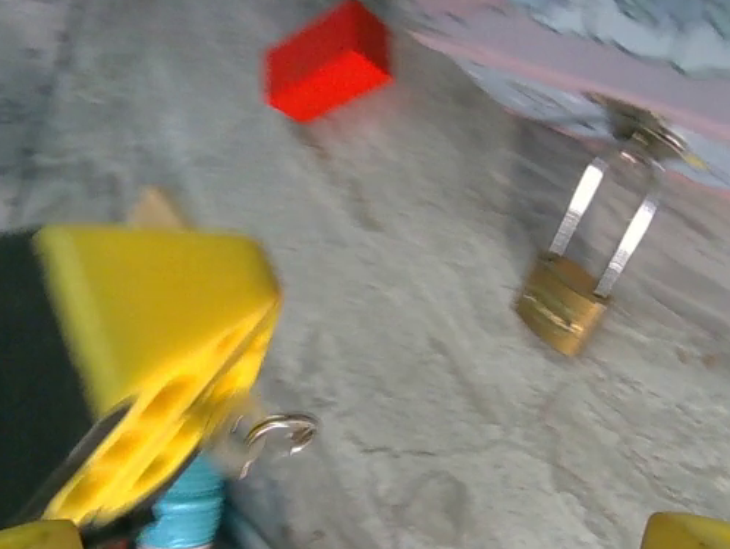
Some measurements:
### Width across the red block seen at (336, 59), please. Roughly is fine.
4 cm

